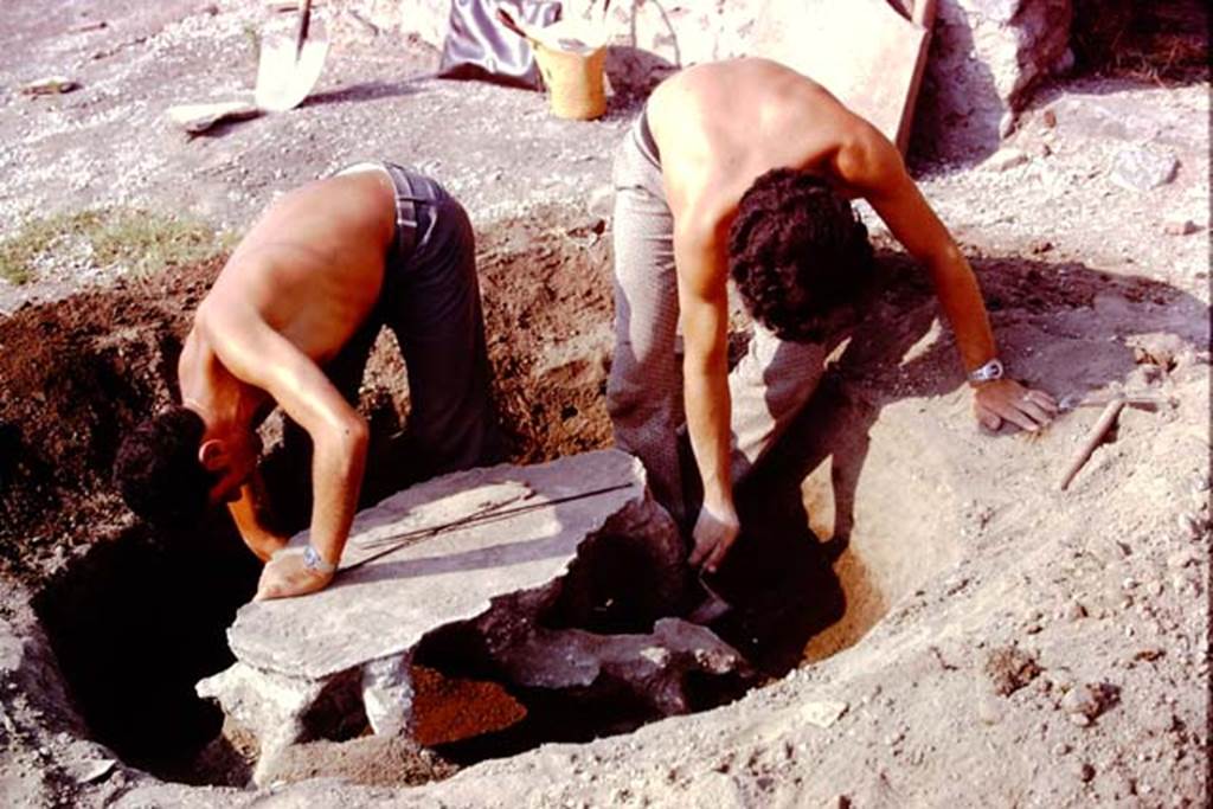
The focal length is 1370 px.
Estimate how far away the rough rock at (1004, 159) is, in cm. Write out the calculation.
Edges: (982, 168), (1026, 153)
True size ≈ 19.9 cm
Apparent size = √((1026 - 982)² + (168 - 153)²) = 46 px
Depth = focal length · true size / apparent size = 1370 · 19.9 / 46 = 592.7 cm
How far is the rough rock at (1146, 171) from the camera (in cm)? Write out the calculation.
Edges: (1113, 168), (1179, 168)
True size ≈ 26.7 cm
Apparent size = 1179 - 1113 = 66 px
Depth = focal length · true size / apparent size = 1370 · 26.7 / 66 = 554.2 cm
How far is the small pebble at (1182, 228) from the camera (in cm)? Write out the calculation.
Edges: (1163, 230), (1200, 225)
True size ≈ 13.8 cm
Apparent size = √((1200 - 1163)² + (230 - 225)²) = 37 px
Depth = focal length · true size / apparent size = 1370 · 13.8 / 37 = 511.0 cm
